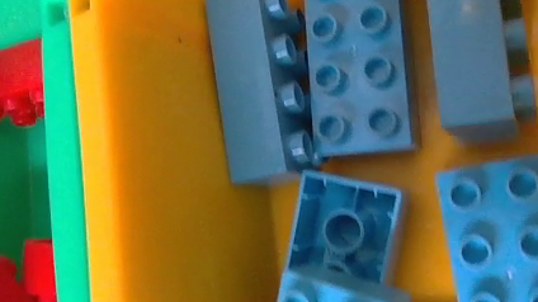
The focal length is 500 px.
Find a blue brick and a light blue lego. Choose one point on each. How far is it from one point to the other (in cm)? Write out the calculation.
Blue brick: at (499, 206), depth ≈ 14.0 cm
Light blue lego: at (347, 229), depth ≈ 15.4 cm
Offset in the image plane ≈ 4.3 cm
Depth offset = 15.4 − 14.0 = 1.4 cm
Distance = √(offset in the image plane² + depth offset²) = √(4.3² + 1.4²) = 4.5 cm
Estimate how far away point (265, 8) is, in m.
0.16
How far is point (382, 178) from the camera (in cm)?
17.2
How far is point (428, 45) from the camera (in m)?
0.17
